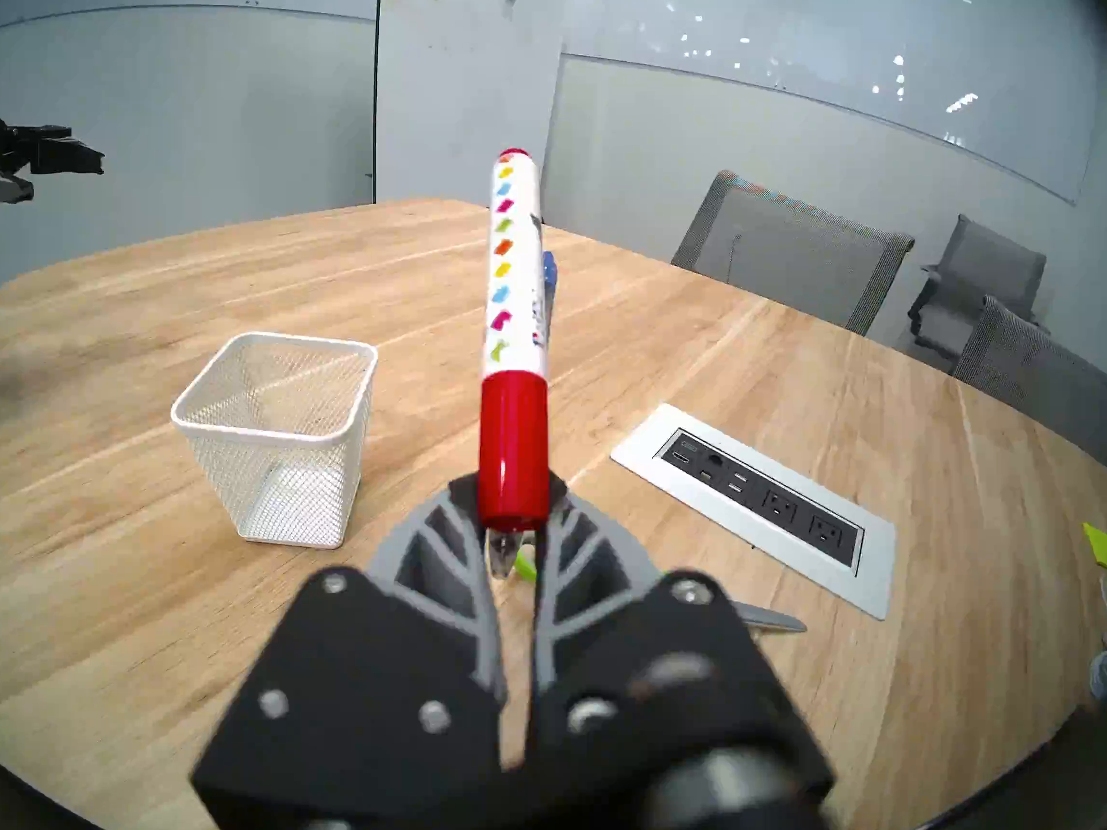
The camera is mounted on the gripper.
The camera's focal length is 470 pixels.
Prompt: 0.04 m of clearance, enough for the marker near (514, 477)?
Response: yes

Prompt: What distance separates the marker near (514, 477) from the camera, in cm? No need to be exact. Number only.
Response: 10

